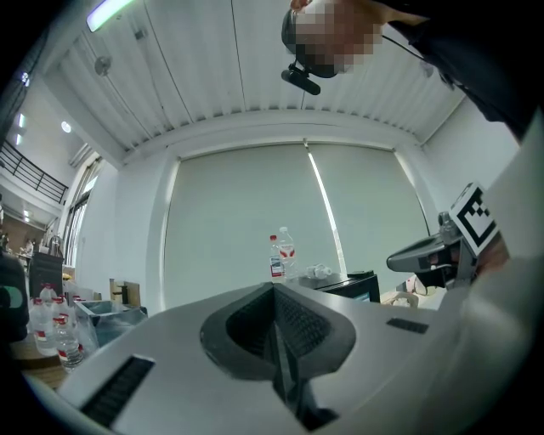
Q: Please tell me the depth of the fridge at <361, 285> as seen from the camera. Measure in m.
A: Close to 0.332 meters.
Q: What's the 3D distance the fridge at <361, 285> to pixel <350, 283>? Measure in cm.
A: About 4.0 centimeters, straight-line.
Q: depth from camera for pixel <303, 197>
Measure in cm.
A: Maybe 128.5 centimeters.
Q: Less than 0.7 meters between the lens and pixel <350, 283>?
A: yep
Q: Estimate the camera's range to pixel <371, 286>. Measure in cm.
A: Around 32.6 centimeters.
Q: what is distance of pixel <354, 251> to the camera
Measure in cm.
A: 109.4 centimeters or so.
